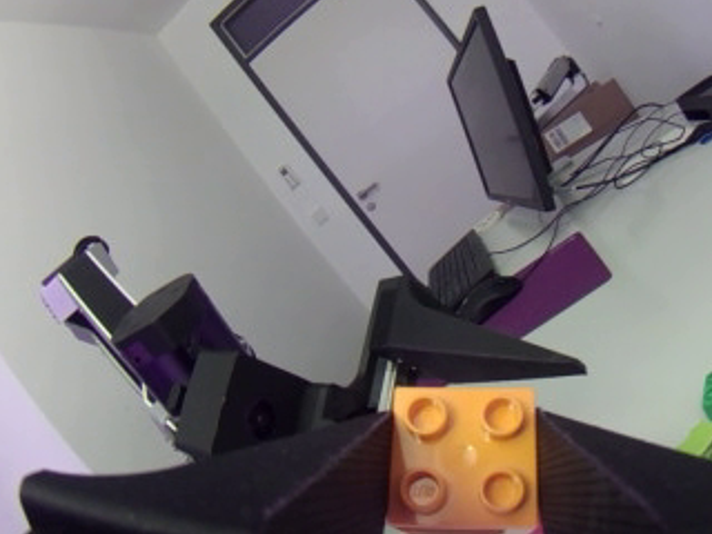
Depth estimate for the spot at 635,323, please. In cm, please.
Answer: 45.7
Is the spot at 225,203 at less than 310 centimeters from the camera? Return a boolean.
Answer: True
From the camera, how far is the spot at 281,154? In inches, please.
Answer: 110.7
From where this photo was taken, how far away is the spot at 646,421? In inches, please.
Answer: 13.1
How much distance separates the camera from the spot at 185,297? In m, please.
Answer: 0.235
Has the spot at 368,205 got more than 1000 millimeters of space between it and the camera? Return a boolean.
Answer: True
